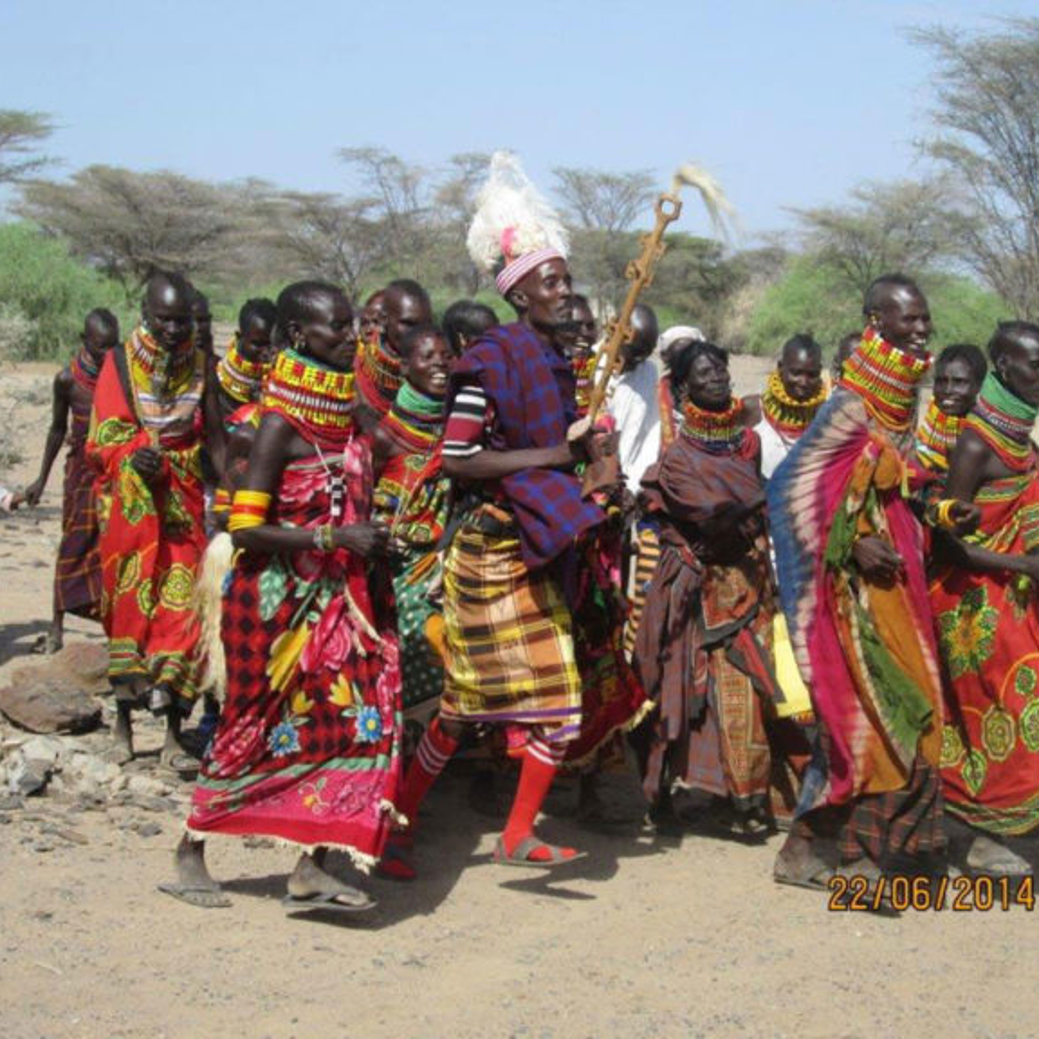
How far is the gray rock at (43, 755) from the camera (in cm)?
630.5
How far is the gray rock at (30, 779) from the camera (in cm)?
605.1
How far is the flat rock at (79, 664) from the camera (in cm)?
770.3
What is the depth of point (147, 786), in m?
6.234
